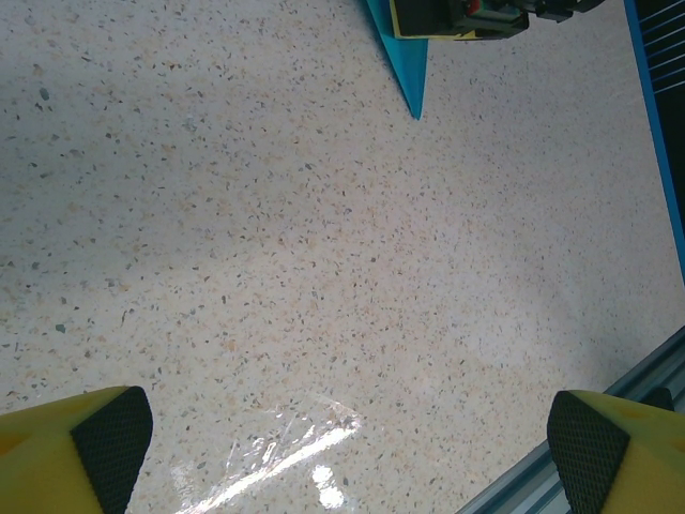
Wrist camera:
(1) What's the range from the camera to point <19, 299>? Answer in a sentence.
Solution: The z-distance from the camera to point <19, 299> is 17.3 centimeters.
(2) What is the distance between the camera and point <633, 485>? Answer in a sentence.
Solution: Point <633, 485> lies at roughly 6.7 centimeters from the camera.
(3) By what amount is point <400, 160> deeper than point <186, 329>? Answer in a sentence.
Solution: The depth of point <400, 160> exceeds that of point <186, 329> by 9.7 centimeters.
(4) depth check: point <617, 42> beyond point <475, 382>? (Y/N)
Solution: Y
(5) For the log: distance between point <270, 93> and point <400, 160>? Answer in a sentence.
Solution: Between point <270, 93> and point <400, 160>, the distance is 10.6 centimeters.
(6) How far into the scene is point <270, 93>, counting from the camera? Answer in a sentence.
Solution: Relative to the camera, point <270, 93> sits at a depth of 25.1 centimeters.
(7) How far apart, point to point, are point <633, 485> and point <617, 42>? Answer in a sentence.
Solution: The straight-line distance between point <633, 485> and point <617, 42> is 67.2 centimeters.
